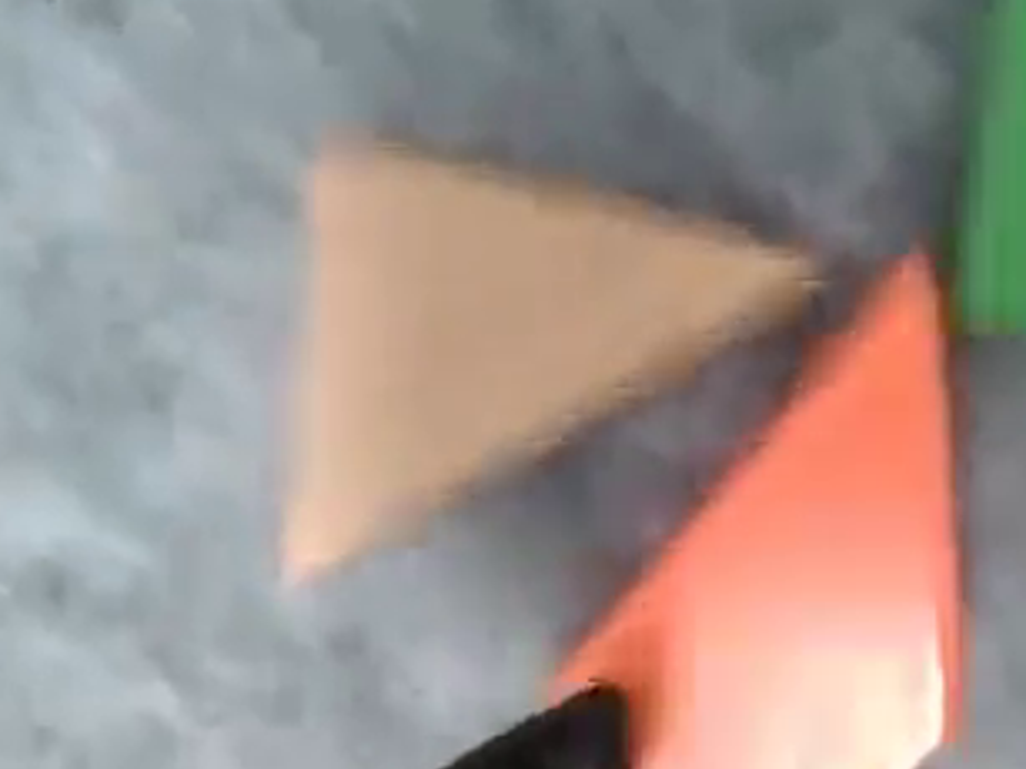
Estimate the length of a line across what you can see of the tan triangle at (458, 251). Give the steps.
True size ≈ 2.5 cm
Edge pixels: (399, 149), (564, 436)
Size in pixels = √((564 − 399)² + (436 − 149)²) = 331 px
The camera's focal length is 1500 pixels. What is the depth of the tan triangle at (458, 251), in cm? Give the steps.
Depth = focal length × true size ÷ size in pixels = 1500 × 2.5 ÷ 331 = 11.3 cm
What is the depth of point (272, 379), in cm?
12.2
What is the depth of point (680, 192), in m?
0.115
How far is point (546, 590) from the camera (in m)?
0.127
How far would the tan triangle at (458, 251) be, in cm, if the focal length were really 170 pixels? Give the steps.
Depth = focal length × true size ÷ size in pixels = 170 × 2.5 ÷ 331 = 1.3 cm
